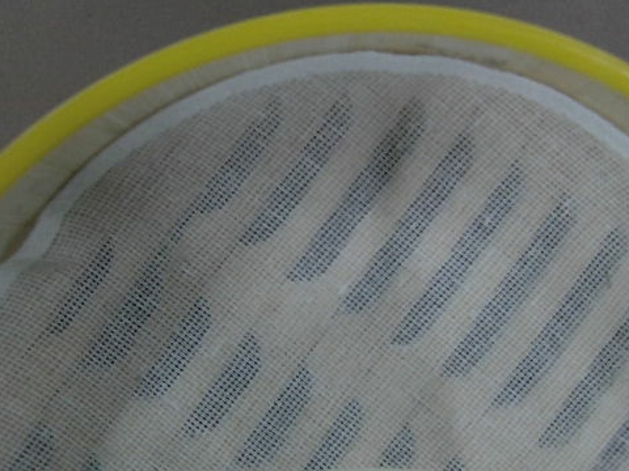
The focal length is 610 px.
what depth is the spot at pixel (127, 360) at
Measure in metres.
The spot at pixel (127, 360) sits about 0.161 m away.

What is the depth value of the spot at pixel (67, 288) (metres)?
Close to 0.155 m.

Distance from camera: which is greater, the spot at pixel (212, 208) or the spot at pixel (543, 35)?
The more distant is the spot at pixel (212, 208).

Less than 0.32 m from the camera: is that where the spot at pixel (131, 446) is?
Yes.

